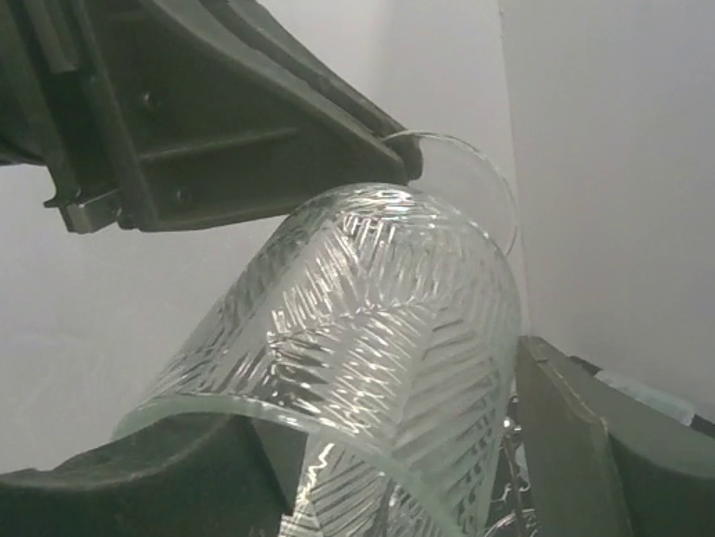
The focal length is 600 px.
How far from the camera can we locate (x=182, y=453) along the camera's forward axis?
0.259ft

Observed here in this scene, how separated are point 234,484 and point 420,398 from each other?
31 mm

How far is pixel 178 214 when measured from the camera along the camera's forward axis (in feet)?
0.649

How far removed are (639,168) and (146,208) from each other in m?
0.646

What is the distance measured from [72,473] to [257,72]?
129 mm

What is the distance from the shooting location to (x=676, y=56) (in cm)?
60.0

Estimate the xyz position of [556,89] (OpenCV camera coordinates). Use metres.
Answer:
(0.258, -0.231, 0.756)

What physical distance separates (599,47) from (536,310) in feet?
1.413

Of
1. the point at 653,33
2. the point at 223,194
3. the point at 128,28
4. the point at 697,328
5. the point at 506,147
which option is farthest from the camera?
the point at 506,147

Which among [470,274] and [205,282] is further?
[205,282]

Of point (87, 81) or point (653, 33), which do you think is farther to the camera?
point (653, 33)

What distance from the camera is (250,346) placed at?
0.100 meters

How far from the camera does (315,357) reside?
96mm

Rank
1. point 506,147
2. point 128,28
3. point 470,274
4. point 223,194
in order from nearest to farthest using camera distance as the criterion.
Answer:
point 470,274
point 128,28
point 223,194
point 506,147

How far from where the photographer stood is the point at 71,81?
0.605ft

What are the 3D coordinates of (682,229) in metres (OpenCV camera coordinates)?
(0.382, -0.046, 0.669)

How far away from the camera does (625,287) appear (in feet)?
2.543

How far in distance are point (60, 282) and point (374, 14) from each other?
0.438 m

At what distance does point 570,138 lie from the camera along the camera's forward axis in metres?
0.764

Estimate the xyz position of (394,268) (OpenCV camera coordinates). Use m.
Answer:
(0.007, 0.000, 0.114)

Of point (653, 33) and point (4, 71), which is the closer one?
point (4, 71)

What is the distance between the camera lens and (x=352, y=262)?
0.371ft

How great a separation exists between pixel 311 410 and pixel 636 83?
0.688 metres
